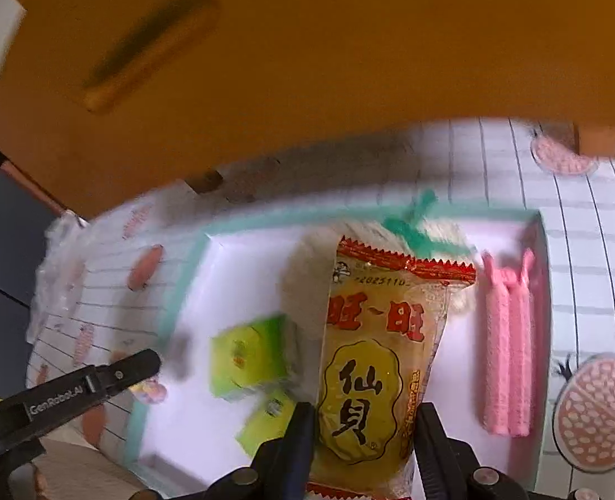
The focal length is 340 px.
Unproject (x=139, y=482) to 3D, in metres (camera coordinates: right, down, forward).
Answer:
(-0.169, 0.202, 0.239)

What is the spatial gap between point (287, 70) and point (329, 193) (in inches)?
8.12

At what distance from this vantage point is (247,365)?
0.220m

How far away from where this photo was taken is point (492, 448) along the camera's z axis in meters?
0.142

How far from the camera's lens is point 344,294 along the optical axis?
0.115 metres

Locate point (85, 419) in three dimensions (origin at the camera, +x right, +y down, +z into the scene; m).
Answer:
(-0.290, 0.187, 0.324)

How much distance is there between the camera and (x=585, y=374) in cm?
13.9

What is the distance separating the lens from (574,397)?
0.135 meters

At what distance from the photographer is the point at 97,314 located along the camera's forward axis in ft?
1.411

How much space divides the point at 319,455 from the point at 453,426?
10.6cm

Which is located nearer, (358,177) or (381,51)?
(381,51)

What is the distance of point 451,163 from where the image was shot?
0.904ft

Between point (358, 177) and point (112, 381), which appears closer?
point (112, 381)

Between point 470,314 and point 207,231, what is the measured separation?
0.253 metres

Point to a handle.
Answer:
[148, 52]

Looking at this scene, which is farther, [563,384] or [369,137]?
[369,137]

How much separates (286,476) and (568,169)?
0.294 meters

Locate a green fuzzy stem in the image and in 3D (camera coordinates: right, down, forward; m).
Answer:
(410,233), at (0.062, -0.011, 0.202)

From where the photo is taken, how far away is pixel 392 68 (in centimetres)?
10.4
